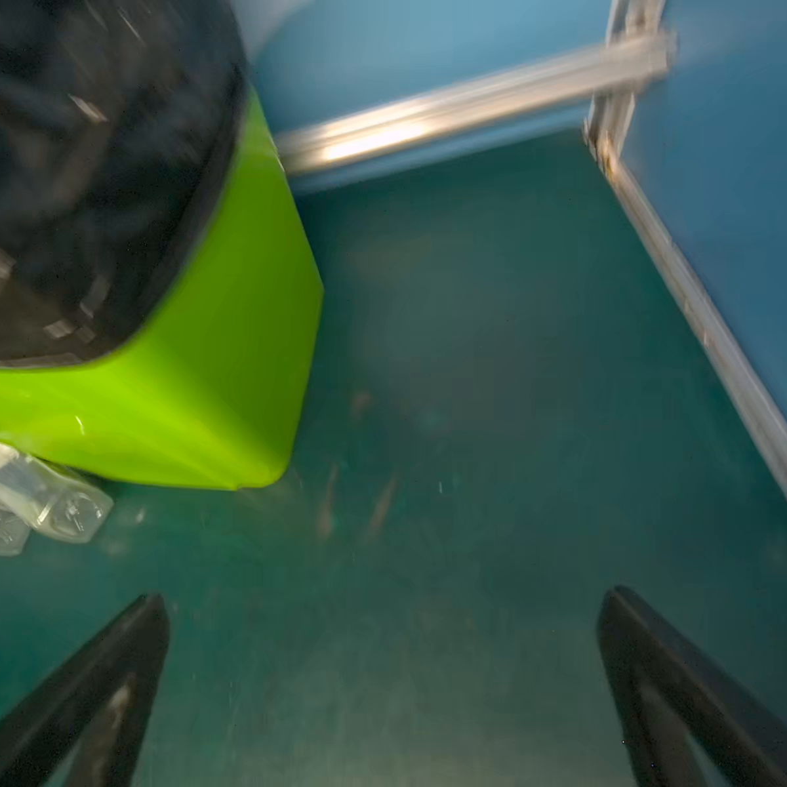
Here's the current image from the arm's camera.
Q: Estimate how far from the lens the bottle at (x=59, y=504) is. Tell me briefly.
A: Maybe 37.0 cm.
Q: Left or right of the claw is the bottle at (x=59, y=504)? Tell me briefly.
A: Left.
